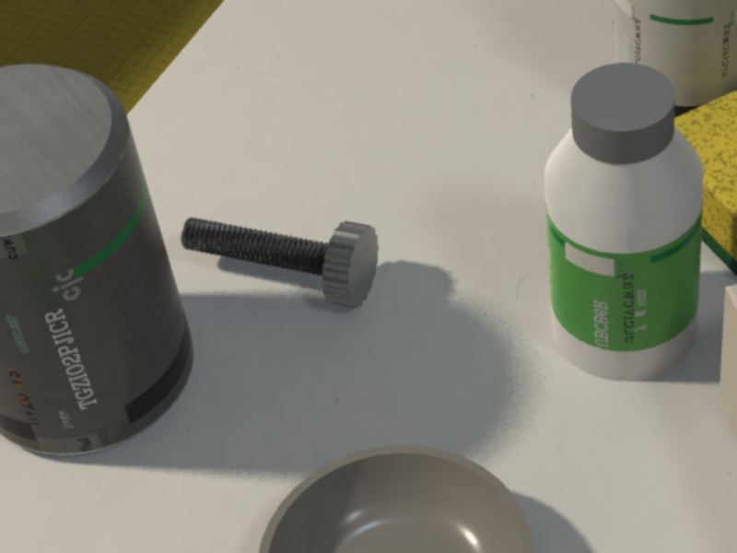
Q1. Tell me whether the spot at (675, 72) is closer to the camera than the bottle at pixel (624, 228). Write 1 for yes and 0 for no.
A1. 0

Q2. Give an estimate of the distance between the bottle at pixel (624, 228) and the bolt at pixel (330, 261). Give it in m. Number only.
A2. 0.112

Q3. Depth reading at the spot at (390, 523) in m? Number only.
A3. 0.519

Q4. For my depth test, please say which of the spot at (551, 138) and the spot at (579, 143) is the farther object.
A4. spot at (551, 138)

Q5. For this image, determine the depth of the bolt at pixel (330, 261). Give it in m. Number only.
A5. 0.570

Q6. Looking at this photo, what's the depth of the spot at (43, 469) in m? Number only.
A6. 0.555

